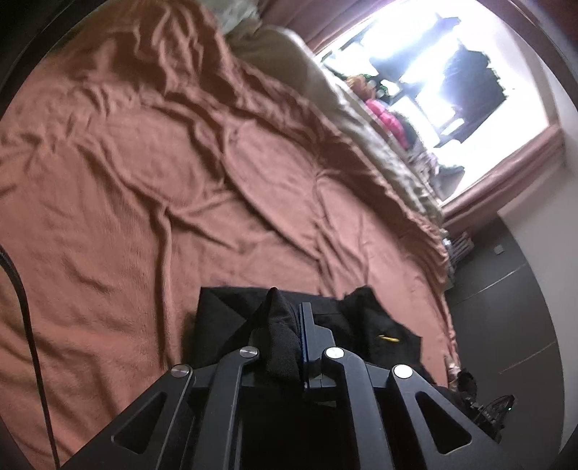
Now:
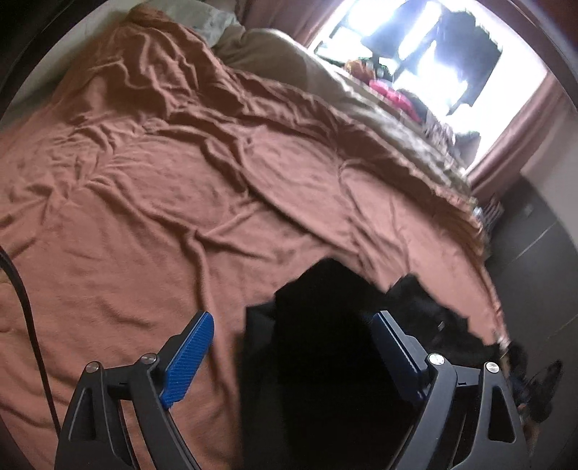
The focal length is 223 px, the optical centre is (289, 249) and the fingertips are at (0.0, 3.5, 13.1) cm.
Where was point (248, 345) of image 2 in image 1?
[198, 325]
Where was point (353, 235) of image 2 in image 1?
[317, 240]
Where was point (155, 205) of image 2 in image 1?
[134, 175]
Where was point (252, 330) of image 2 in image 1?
[204, 312]
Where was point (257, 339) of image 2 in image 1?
[208, 320]
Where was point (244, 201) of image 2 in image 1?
[218, 188]
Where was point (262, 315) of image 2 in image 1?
[218, 298]
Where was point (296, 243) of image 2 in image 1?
[259, 237]
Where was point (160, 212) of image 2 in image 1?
[137, 183]
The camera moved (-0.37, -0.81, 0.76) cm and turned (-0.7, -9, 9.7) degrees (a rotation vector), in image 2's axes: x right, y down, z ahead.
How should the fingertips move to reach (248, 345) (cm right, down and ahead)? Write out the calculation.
Same point in image 1: (198, 325)
Lens distortion: too large to triangulate
Depth ≈ 16.6 cm
Right of the camera ≈ -3.4 cm
Down from the camera ≈ 7.7 cm
From the fingertips = (right, down, depth) - fingertips = (-3.4, 7.7, 16.6) - (0.0, 3.5, 13.1) = (-3.4, 4.2, 3.5) cm
Between the fingers? no
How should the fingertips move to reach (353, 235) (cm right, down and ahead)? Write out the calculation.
Same point in image 1: (317, 240)
Lens distortion: small
Without the rotation = (317, 240) rotated by (0.7, 9, -9.7) degrees = (351, 229)
Disparity in y = 229 - 235 = -6 px, too small to triangulate
Depth ≈ 34.9 cm
Right of the camera ≈ 10.3 cm
Down from the camera ≈ -2.4 cm
From the fingertips = (right, down, depth) - fingertips = (10.3, -2.4, 34.9) - (0.0, 3.5, 13.1) = (10.3, -5.9, 21.8) cm
Between the fingers? no
